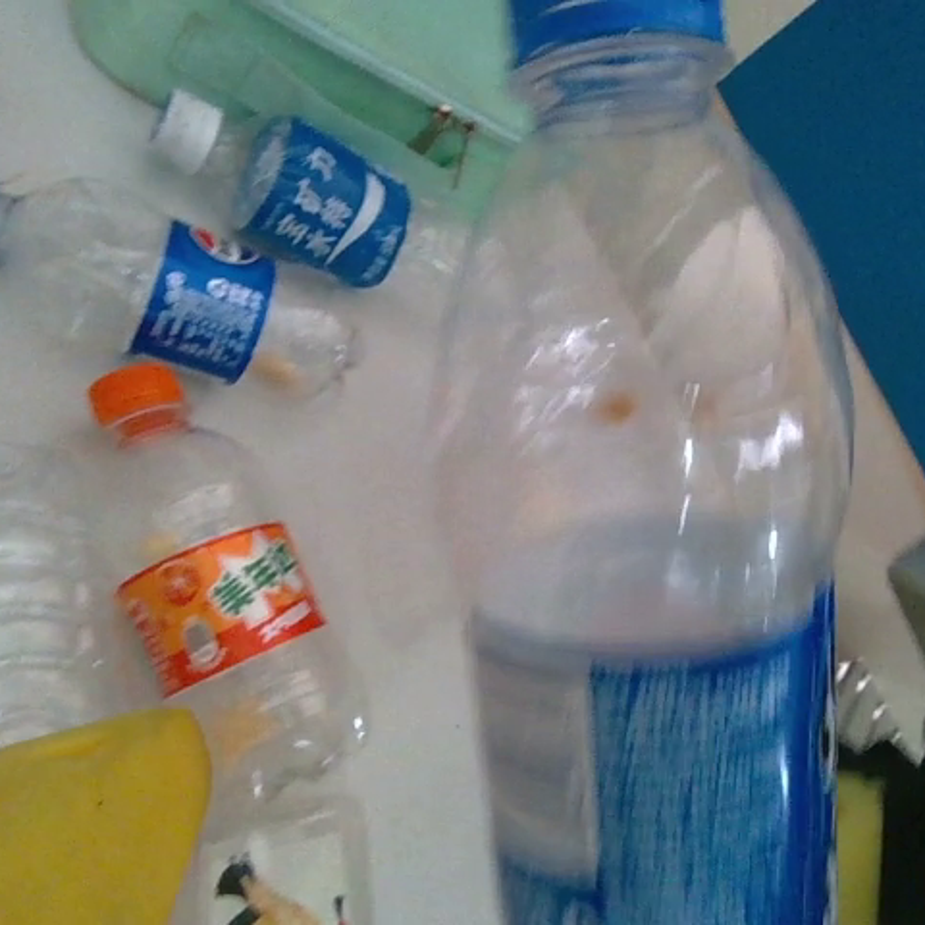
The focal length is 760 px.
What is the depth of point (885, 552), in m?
0.65
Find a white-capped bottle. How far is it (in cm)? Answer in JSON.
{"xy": [313, 193], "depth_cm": 35.0}
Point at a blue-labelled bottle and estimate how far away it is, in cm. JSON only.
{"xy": [178, 290], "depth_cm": 28.2}
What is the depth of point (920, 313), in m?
0.58
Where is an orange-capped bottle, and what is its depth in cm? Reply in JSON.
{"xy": [236, 600], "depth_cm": 25.0}
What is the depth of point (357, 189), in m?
0.36
